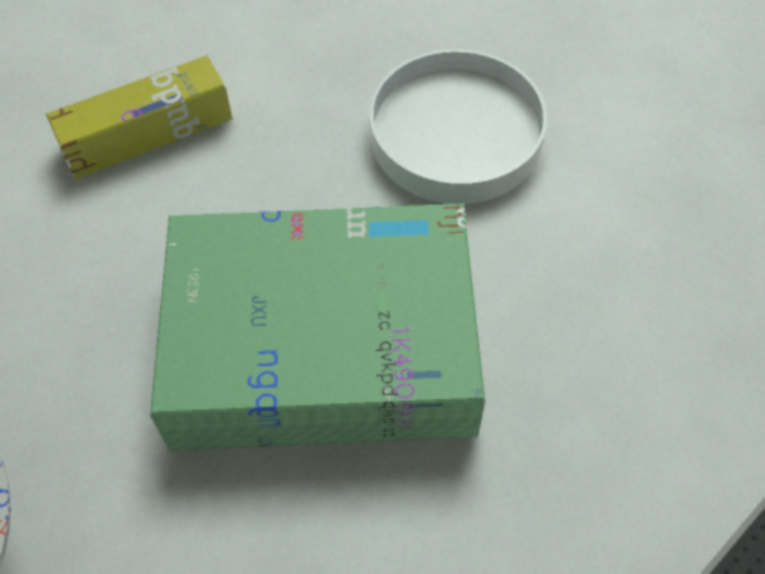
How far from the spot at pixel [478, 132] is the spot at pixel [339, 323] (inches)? 4
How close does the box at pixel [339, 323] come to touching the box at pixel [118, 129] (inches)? 2
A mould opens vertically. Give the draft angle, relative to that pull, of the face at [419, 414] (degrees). 0
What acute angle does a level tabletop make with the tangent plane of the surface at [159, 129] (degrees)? 90
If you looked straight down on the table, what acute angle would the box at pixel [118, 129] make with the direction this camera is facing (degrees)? 64
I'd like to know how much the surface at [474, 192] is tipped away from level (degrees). 89
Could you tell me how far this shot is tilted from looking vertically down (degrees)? 32
